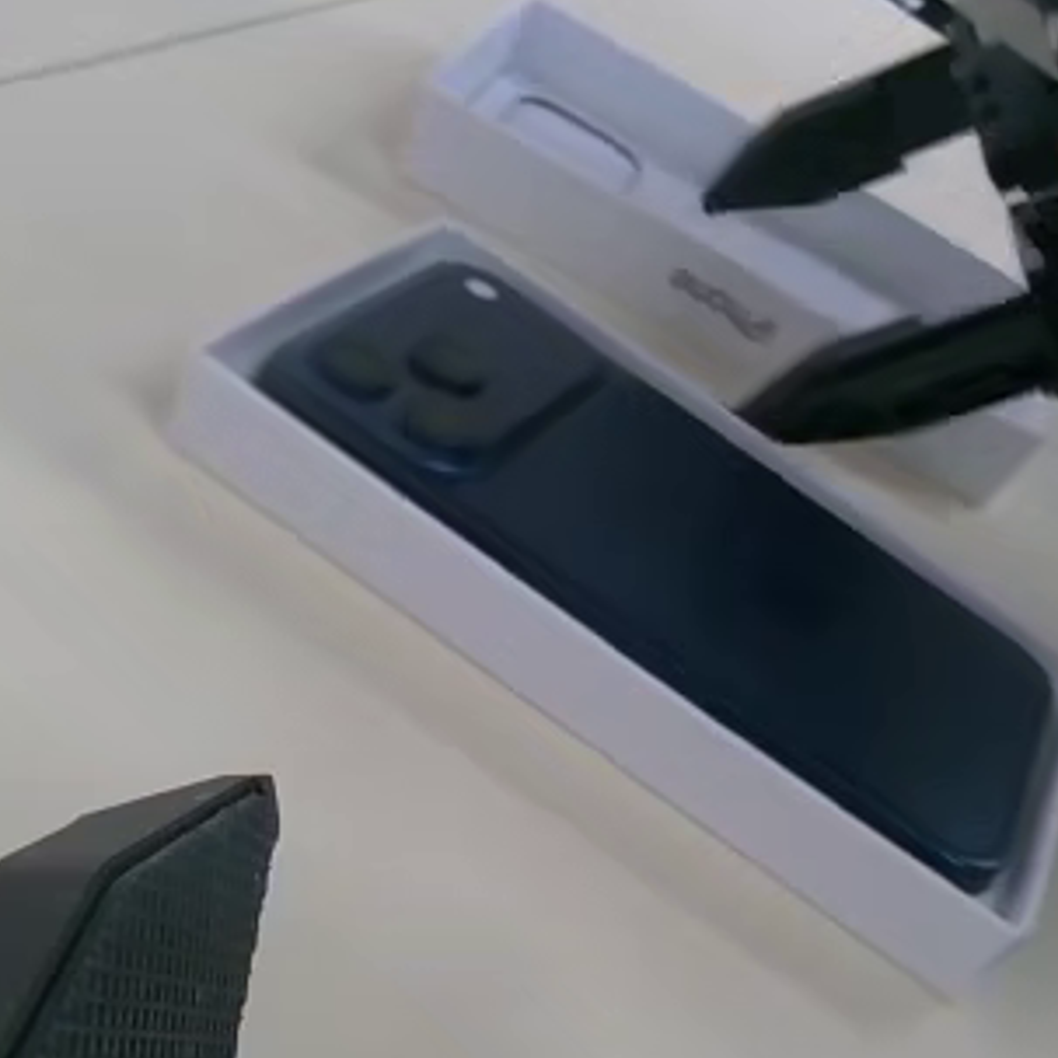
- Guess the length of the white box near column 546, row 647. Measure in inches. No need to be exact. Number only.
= 7
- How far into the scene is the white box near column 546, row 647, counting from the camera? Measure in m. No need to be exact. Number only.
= 0.23
